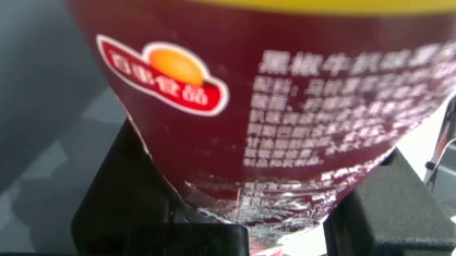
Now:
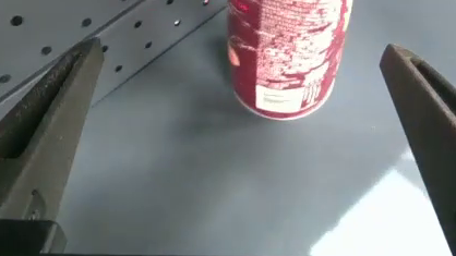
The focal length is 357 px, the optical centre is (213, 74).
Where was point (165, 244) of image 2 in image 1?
[11, 85]
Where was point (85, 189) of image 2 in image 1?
out of view
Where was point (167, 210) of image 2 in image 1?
[11, 67]
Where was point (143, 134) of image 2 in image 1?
out of view
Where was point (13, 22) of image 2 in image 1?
out of view
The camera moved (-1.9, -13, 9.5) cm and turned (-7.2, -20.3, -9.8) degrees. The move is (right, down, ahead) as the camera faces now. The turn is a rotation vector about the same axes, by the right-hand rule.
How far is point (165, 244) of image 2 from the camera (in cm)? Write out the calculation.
Match in image 1: (11, 85)
Lens distortion: small
Without the rotation = (11, 85) rotated by (7.2, 20.3, 9.8) degrees = (158, 20)
Parallax in y = 20 - 244 = -224 px
Pixels from centre = 20 - 74 = -54 px
Depth = (focal length × move down - pixels from centre × move ahead) / parallax = (357 × (-13) - (-54) × 9.5) / (-224) = (-4641 - (-513)) / (-224) = -4128 / (-224) = 18.4 cm
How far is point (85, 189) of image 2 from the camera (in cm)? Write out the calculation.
Match in image 1: out of view, so can't triangulate
Depth by eye ≈ 20.3 cm
